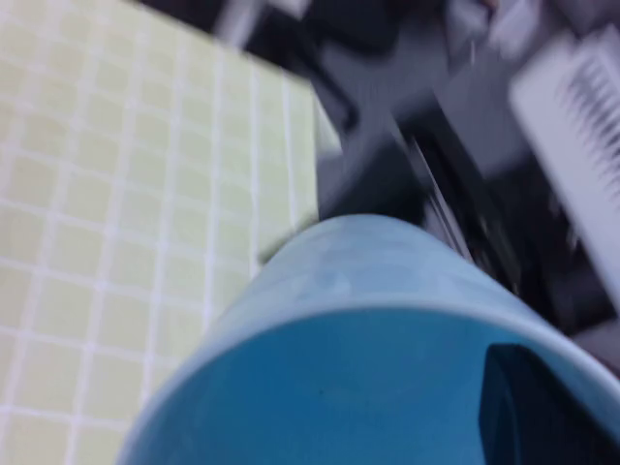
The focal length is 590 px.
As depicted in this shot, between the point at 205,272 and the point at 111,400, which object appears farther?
the point at 205,272

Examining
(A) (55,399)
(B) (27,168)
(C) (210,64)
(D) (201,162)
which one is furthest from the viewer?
(C) (210,64)

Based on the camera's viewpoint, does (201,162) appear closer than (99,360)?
No

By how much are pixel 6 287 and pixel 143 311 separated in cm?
9.6

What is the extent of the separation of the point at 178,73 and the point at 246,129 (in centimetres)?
9.1

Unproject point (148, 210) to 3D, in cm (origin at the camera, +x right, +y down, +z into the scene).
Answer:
(-14.1, -2.4, 51.1)

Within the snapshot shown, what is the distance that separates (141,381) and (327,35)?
1.620 m

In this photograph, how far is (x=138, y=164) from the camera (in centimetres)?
53.3

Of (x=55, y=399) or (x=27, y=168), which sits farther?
(x=27, y=168)

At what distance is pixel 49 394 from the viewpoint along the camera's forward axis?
1.269 feet

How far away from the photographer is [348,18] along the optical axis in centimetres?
188.0

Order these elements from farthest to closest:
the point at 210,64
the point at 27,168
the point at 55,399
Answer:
the point at 210,64 > the point at 27,168 > the point at 55,399

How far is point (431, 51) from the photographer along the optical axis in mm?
2774

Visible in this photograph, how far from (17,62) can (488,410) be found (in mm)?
541

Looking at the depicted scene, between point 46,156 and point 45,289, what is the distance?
12.5 centimetres

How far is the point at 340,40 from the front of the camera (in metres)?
1.876

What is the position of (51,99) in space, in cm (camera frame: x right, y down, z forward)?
(-22.9, -12.3, 52.4)

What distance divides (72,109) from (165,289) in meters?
0.189

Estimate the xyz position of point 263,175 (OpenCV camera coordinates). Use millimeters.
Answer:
(-51, -65, 614)

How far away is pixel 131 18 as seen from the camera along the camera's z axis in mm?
633

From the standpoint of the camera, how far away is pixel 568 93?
508 mm

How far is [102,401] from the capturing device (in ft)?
1.317

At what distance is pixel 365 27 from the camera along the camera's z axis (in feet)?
6.294
